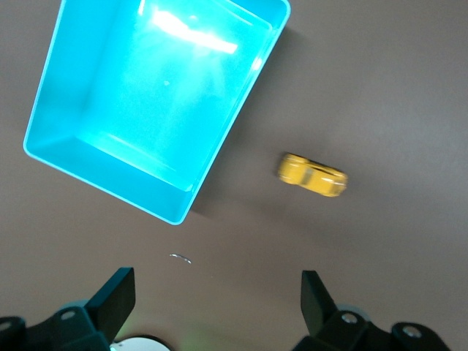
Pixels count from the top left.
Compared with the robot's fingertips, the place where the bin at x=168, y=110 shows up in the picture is higher.
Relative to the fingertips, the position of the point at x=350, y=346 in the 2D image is lower.
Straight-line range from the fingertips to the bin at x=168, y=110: 36 centimeters.
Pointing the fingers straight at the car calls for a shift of 13 centimeters right and 4 centimeters up.
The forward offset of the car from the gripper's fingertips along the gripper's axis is 29 centimeters.
